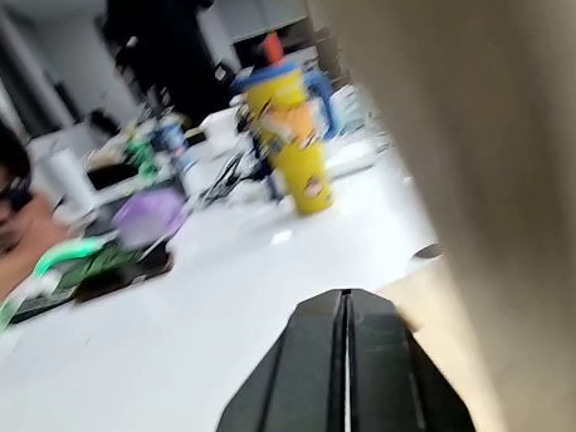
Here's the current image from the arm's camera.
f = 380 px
**Work out whether point (x=542, y=75) or point (x=39, y=430) is the more distant one.**
Point (x=39, y=430).

**How far off is point (x=263, y=366) from whoever took this picture?**
67 millimetres.

**the depth at point (x=88, y=291)?**
594 millimetres.

**distance camera point (x=54, y=322)**
561 millimetres.

**i need the depth for point (x=27, y=274)**
765 millimetres.

